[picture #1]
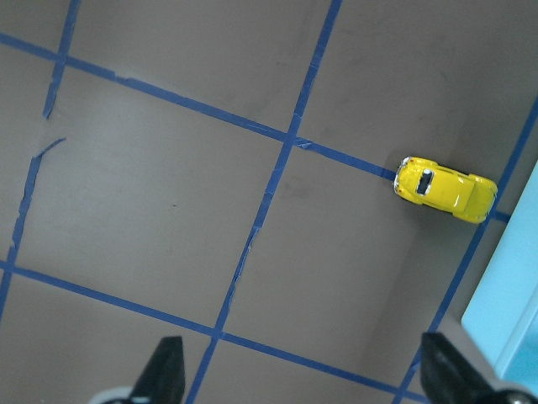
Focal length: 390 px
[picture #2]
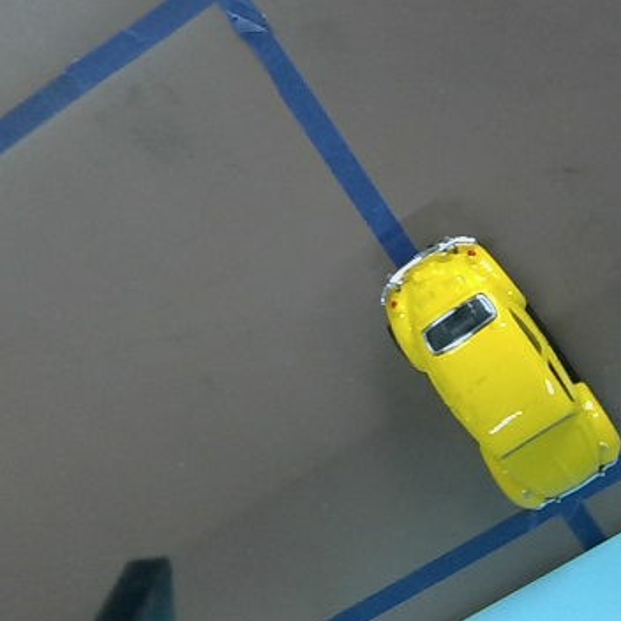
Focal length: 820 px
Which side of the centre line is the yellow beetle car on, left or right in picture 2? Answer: right
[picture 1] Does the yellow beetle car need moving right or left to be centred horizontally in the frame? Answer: left
